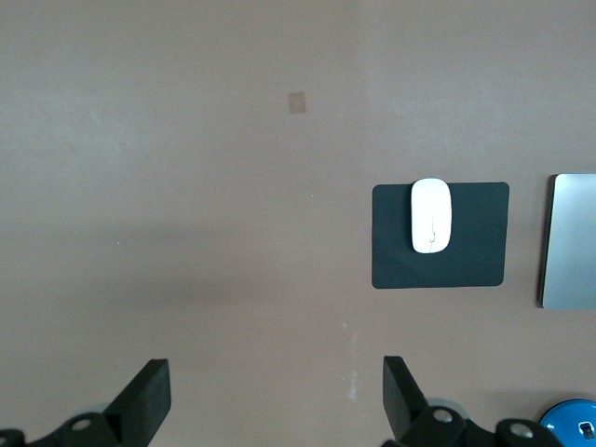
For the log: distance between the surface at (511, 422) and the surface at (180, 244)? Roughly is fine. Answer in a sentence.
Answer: The real-world distance between the surface at (511, 422) and the surface at (180, 244) is approximately 52 cm.
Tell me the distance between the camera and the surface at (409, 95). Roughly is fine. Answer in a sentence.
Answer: From the lens, the surface at (409, 95) is about 52 cm away.
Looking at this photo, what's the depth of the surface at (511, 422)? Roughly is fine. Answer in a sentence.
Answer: Relative to the camera, the surface at (511, 422) sits at a depth of 10 cm.
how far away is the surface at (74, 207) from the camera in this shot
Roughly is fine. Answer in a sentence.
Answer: The distance between the lens and the surface at (74, 207) is 55 cm.
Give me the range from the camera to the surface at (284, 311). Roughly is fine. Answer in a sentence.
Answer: Relative to the camera, the surface at (284, 311) sits at a depth of 57 cm.
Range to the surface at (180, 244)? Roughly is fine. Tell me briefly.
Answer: The surface at (180, 244) is at a depth of 56 cm.
